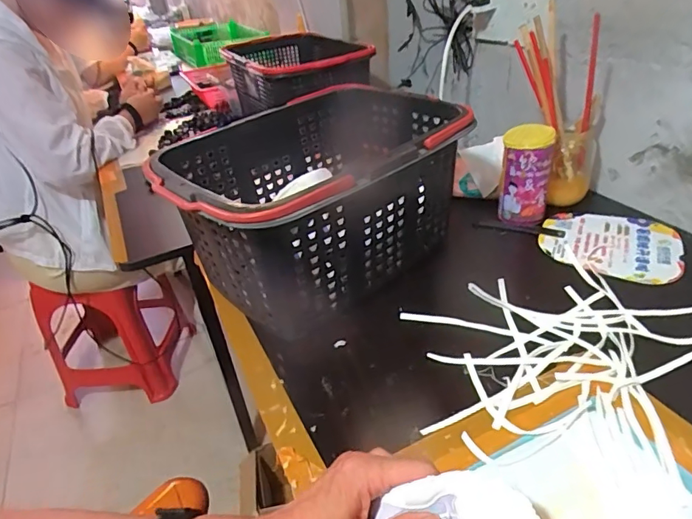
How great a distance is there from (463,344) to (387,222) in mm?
160

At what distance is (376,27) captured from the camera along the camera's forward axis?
1135mm

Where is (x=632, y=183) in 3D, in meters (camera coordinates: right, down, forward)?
(0.423, -0.113, 0.714)

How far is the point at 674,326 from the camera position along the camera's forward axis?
1.646ft

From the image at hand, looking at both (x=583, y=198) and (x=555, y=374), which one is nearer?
(x=555, y=374)

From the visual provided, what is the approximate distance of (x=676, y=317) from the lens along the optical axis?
514mm

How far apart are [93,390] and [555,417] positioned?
1457 millimetres

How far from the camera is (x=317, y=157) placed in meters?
0.731

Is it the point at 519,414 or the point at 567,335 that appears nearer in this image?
the point at 519,414

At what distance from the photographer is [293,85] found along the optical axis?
0.995 metres

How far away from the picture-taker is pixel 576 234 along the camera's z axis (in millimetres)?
664

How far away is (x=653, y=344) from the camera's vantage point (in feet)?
1.589

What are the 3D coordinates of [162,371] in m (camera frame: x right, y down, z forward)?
(-0.518, 0.316, 1.366)

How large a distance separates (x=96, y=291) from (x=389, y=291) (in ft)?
3.155

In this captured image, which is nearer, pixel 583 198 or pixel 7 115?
pixel 583 198

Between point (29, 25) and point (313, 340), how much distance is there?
1.076 metres

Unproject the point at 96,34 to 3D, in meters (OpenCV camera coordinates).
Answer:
(-0.550, -0.497, 1.055)

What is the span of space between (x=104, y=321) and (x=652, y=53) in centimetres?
162.0

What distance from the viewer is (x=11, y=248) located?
1.138 meters

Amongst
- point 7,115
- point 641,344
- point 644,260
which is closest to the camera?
point 641,344

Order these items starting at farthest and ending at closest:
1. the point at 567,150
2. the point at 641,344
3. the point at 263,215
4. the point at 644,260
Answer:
the point at 567,150, the point at 644,260, the point at 641,344, the point at 263,215

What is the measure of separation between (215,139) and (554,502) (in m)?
0.541

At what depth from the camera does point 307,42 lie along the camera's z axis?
1.173 metres
